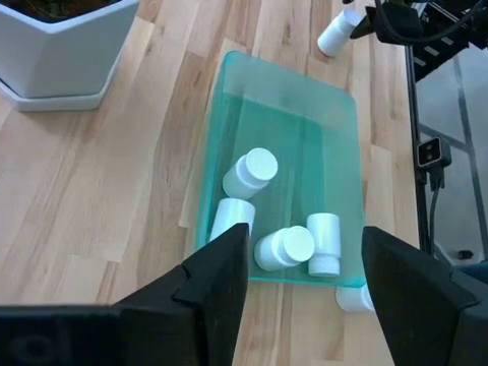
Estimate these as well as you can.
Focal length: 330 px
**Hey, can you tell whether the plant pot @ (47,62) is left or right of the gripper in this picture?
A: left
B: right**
A

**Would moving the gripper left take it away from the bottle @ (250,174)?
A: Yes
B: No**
B

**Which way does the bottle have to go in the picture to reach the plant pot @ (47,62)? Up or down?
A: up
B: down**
A

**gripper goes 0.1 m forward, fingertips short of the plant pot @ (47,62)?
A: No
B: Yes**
B

